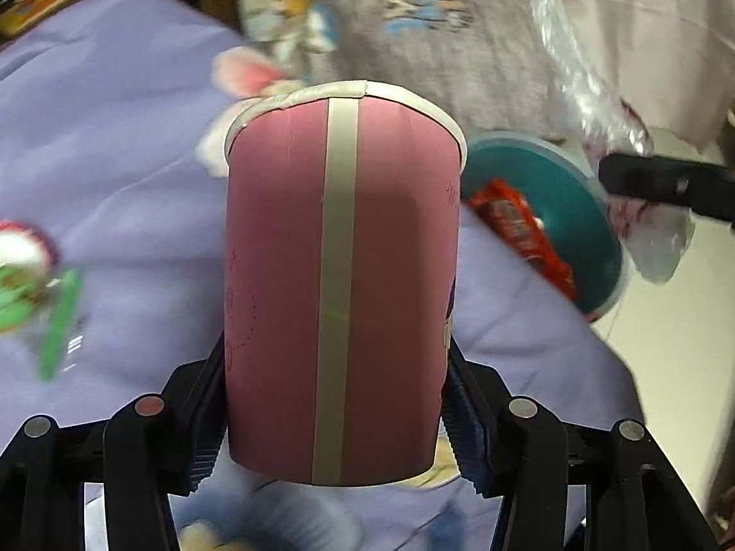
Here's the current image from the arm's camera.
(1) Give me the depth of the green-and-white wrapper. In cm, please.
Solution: 18.5 cm
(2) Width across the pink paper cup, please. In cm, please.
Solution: 5.4 cm
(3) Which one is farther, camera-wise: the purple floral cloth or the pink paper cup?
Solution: the purple floral cloth
